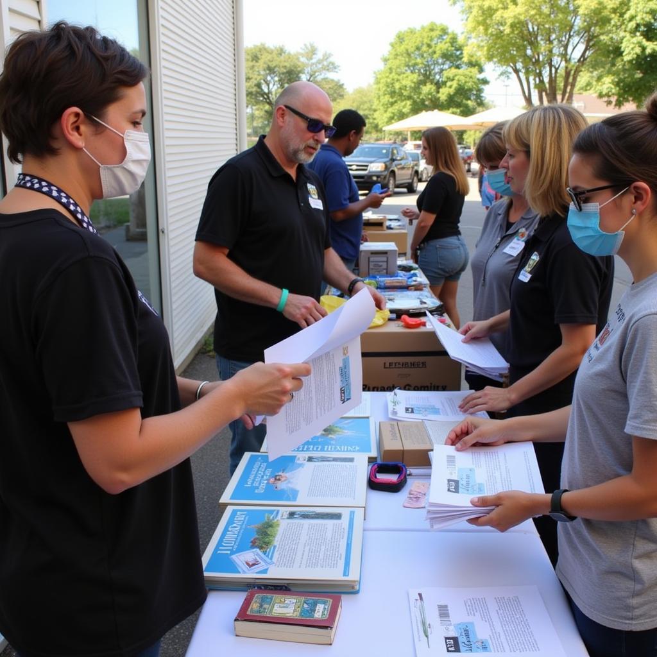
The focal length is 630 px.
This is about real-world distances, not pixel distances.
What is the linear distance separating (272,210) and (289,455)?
108cm

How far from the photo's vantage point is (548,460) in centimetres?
217

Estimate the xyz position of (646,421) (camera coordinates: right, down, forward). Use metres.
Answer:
(0.59, 0.17, 1.17)

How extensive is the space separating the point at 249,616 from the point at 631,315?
38.3 inches

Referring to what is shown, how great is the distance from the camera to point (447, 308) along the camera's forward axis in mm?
5961

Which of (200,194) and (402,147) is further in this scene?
(402,147)

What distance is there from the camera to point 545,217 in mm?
2229

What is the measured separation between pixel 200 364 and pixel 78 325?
4999 mm

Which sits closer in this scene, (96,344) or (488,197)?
(96,344)

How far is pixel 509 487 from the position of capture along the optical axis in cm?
161

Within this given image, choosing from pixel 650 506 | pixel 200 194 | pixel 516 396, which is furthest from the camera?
pixel 200 194

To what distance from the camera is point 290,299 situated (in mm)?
2512

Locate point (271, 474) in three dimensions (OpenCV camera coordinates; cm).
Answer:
(-17, 44, 191)

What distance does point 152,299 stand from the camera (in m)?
5.12

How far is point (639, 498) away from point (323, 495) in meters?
0.84

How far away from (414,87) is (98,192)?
172 feet

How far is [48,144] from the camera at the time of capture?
110 centimetres

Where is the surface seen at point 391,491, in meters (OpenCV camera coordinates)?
(0.18, 0.48, 1.85)

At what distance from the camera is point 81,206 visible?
1.18m

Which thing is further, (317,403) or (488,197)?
(488,197)

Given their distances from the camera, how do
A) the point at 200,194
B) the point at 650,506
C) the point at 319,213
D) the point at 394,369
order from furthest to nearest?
the point at 200,194 > the point at 394,369 > the point at 319,213 > the point at 650,506

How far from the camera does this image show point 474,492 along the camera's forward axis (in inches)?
61.5

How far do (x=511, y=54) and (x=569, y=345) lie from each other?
82.9 feet
